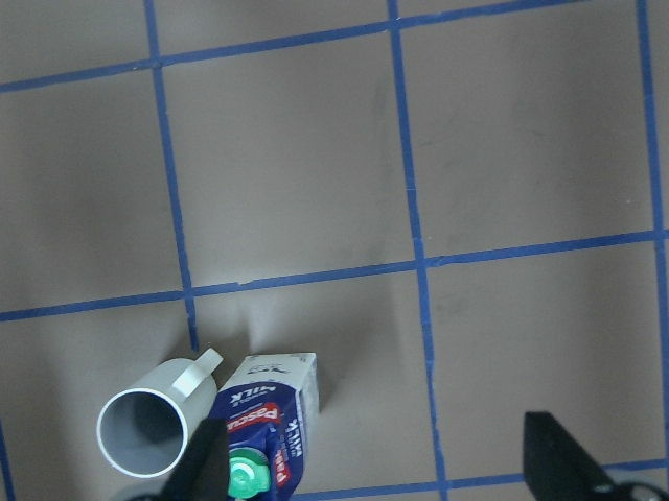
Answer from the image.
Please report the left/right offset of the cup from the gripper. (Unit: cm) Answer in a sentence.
For the fingers to line up with the cup, the hand should shift 20 cm to the left.
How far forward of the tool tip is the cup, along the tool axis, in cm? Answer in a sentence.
To be level with the cup, the gripper must still advance 32 cm.
